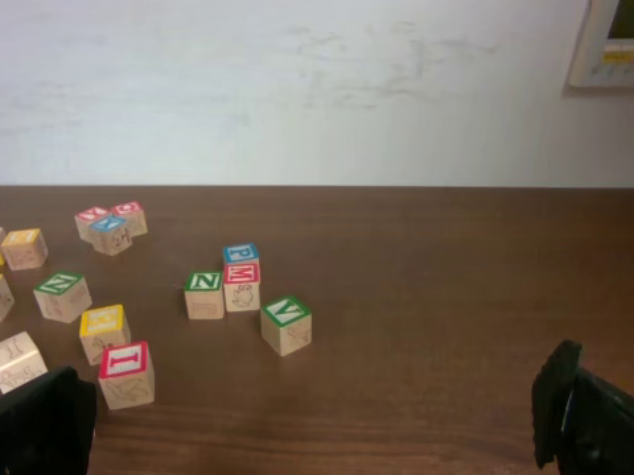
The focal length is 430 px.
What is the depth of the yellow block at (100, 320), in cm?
31.0
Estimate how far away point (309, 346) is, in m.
0.347
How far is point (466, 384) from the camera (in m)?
0.311
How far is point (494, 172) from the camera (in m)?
0.625
